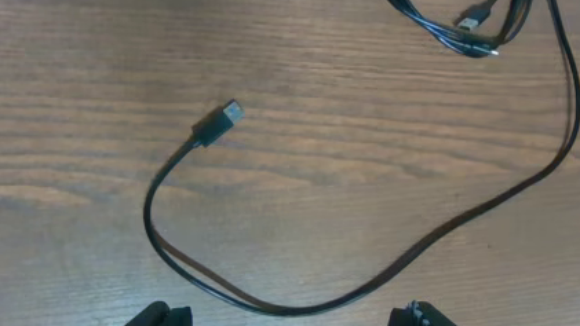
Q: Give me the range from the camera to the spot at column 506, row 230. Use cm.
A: Approx. 39.1 cm
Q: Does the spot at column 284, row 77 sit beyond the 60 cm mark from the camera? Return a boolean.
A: False
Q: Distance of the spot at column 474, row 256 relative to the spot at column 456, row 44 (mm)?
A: Approx. 187 mm
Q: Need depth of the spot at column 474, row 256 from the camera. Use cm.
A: Approx. 38.0 cm
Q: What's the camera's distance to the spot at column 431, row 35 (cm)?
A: Approx. 39.4 cm
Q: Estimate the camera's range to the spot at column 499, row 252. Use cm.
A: Approx. 38.7 cm
